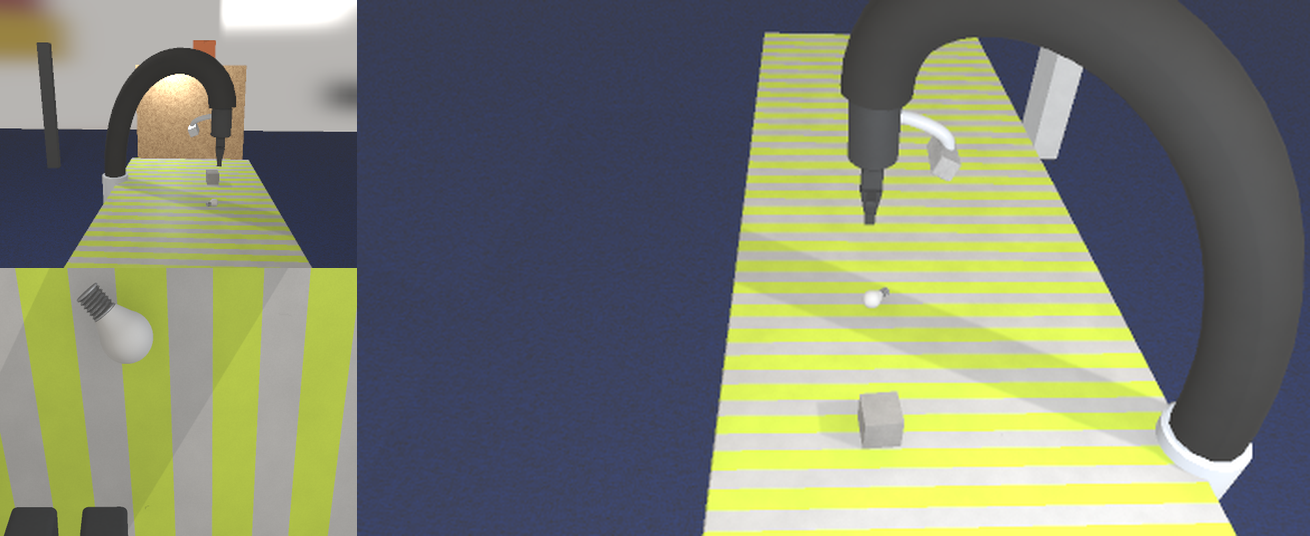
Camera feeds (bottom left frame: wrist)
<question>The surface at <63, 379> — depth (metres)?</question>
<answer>around 0.224 metres</answer>
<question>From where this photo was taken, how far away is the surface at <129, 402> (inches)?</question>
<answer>around 9.1 inches</answer>
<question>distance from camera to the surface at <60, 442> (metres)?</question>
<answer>around 0.237 metres</answer>
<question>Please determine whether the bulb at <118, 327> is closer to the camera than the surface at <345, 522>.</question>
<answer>yes</answer>
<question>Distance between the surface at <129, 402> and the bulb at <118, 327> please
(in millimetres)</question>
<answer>around 48 millimetres</answer>
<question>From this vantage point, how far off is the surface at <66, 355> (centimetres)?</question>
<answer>around 21.9 centimetres</answer>
